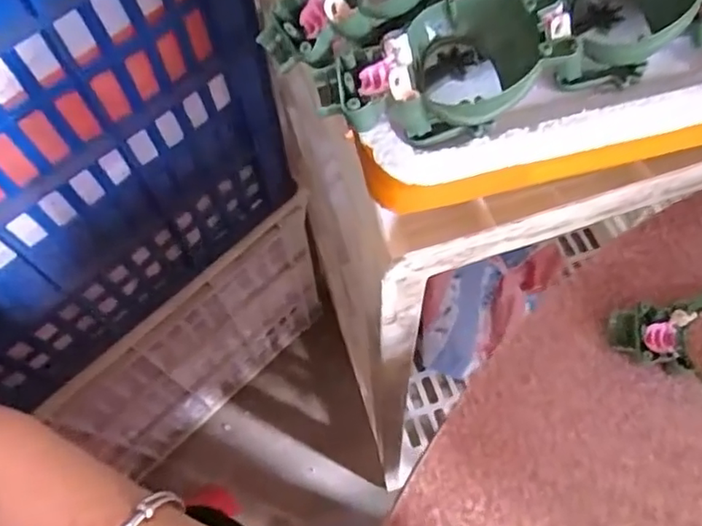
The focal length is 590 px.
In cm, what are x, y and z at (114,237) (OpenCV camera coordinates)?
(-24.0, -2.6, 61.3)

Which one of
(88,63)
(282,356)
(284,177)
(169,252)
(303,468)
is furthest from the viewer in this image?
(282,356)

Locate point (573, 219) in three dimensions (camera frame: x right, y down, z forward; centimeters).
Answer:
(10.4, -2.0, 27.0)

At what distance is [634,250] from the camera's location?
0.356 meters

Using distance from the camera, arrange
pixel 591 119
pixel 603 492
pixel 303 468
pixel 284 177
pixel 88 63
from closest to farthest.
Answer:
pixel 591 119
pixel 603 492
pixel 88 63
pixel 284 177
pixel 303 468

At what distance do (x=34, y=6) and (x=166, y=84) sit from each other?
0.139m

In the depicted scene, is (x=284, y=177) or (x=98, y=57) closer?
(x=98, y=57)

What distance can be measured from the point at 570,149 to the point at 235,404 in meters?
0.948

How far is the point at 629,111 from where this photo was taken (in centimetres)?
25.1

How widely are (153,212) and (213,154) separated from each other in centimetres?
8.9

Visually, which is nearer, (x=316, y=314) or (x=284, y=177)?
(x=284, y=177)

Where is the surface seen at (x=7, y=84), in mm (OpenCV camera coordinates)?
(-233, -121, 419)

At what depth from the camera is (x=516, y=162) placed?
24.7 centimetres

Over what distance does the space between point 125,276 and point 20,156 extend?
20.9 cm

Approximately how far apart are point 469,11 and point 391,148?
6.6 cm

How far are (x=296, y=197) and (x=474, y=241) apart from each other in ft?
1.858

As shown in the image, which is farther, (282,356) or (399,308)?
(282,356)

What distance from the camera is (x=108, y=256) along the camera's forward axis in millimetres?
621

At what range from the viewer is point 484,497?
302 millimetres

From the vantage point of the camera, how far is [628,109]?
0.824 feet

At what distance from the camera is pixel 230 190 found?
27.58 inches

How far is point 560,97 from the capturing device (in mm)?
273

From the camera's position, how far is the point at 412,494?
0.999 ft
